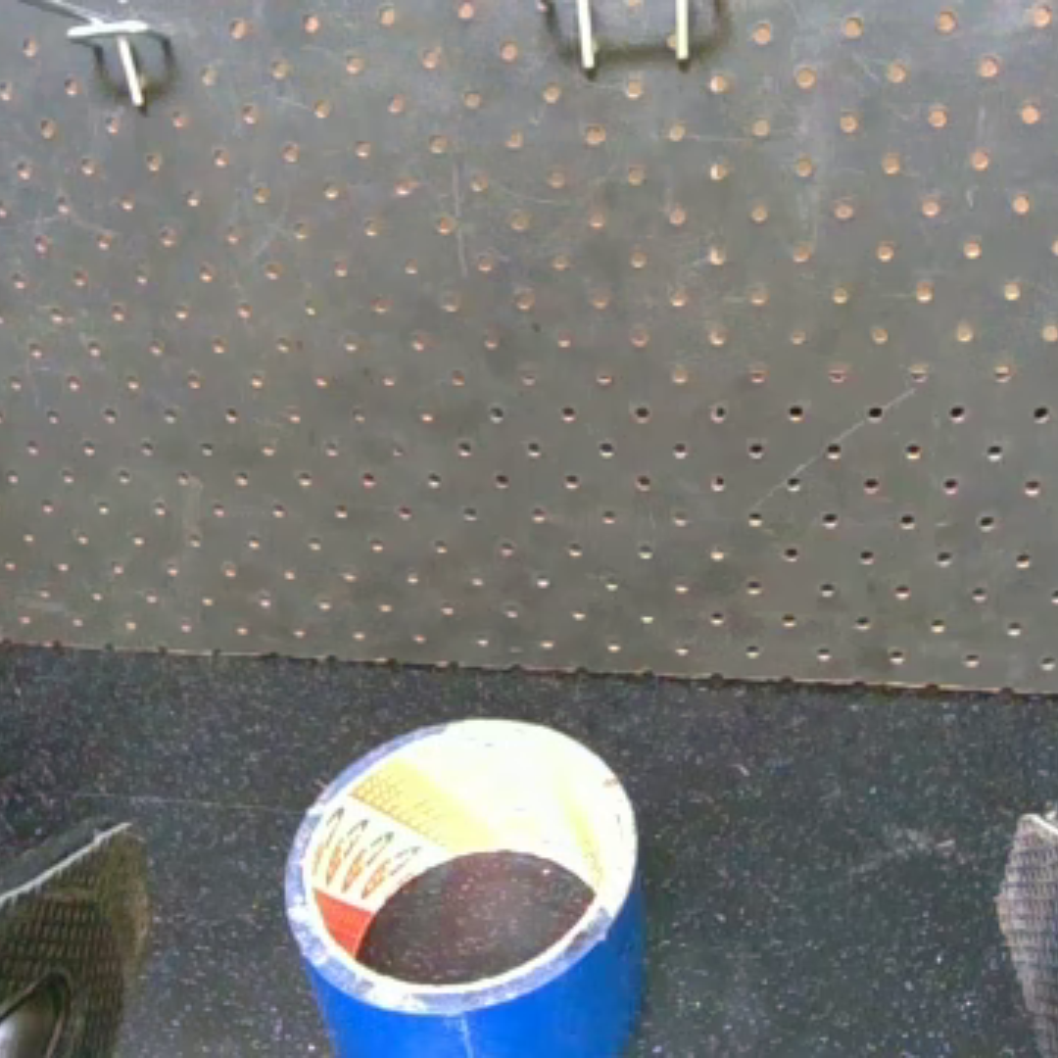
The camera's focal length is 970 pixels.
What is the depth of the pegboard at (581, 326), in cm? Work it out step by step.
Real span ≈ 20.8 cm
Edges: (581, 72), (581, 665)
Span in pixels = 665 − 72 = 593 px
Distance = focal length × real span ÷ span in pixels = 970 × 20.8 ÷ 593 = 34.0 cm
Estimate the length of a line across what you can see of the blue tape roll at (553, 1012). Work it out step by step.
Real span ≈ 8.2 cm
Edges: (286, 889), (639, 889)
Span in pixels = 639 − 286 = 353 px
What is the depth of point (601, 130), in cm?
30.4
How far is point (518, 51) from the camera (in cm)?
30.0
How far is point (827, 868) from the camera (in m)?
0.285
